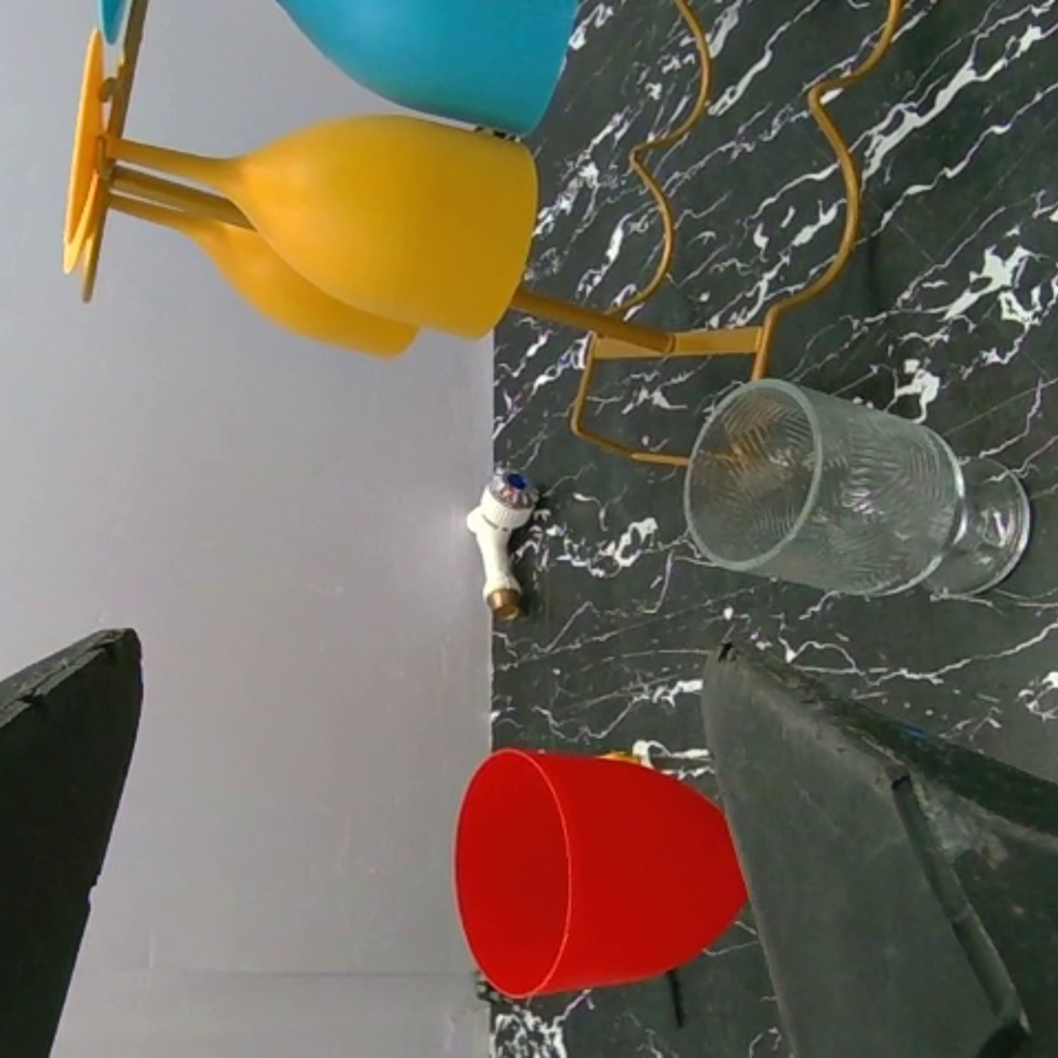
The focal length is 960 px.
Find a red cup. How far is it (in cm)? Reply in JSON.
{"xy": [598, 858], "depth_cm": 30.5}
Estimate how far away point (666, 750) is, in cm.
52.1
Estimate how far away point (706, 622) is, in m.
0.507
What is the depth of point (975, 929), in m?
0.076
